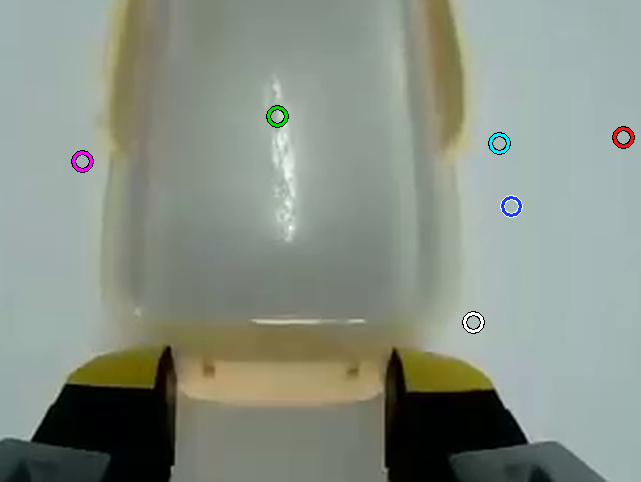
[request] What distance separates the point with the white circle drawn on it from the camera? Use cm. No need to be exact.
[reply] 14 cm
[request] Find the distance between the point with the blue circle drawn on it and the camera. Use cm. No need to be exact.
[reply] 14 cm
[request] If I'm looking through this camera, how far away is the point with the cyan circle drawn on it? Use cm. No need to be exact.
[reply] 14 cm
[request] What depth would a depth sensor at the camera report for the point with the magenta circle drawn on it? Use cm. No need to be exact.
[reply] 13 cm
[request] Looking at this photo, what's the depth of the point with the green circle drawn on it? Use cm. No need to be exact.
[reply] 13 cm
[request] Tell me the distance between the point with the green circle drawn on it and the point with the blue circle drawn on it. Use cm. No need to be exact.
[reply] 9 cm
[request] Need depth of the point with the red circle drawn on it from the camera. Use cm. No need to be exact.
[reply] 15 cm
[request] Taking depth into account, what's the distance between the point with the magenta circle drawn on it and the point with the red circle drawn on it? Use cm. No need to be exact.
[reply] 21 cm
